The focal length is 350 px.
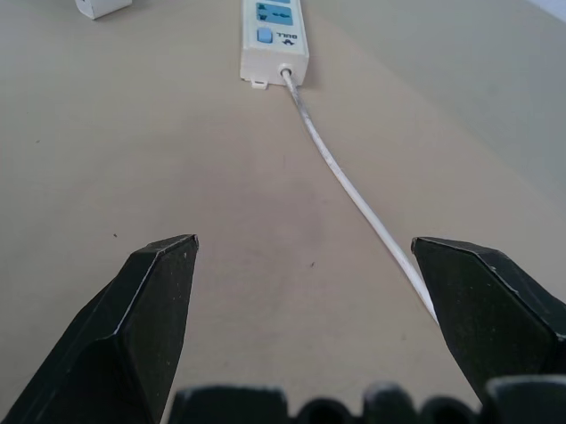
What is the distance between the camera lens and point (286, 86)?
1.124 feet

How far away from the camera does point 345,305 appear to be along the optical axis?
0.230m

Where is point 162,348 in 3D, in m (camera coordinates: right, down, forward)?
(-0.026, 0.029, 0.074)

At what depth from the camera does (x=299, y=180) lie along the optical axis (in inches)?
11.00

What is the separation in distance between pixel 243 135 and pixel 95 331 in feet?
0.812

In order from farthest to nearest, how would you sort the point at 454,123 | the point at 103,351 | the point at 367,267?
the point at 454,123, the point at 367,267, the point at 103,351

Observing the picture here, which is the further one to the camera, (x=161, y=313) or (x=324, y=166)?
(x=324, y=166)

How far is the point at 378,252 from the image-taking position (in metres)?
0.261

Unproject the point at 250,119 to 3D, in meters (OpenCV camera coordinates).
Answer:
(-0.028, -0.080, 0.304)

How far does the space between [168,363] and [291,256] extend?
16.7 cm

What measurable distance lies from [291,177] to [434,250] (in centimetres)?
19.2

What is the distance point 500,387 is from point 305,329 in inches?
6.66

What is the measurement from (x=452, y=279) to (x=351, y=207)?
196mm

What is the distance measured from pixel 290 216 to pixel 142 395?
0.650ft

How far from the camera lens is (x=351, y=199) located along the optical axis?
28.4cm

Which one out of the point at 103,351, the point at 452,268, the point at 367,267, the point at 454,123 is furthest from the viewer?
the point at 454,123

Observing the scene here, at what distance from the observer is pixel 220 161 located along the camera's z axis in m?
0.271

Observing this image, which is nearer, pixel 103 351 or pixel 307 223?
pixel 103 351

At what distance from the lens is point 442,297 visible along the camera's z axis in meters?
0.089

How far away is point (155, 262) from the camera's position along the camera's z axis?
2.90 inches

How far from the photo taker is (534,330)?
61 millimetres

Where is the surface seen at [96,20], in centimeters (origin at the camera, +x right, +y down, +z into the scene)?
(-18.2, -18.7, 33.6)

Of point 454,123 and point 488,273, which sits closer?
point 488,273
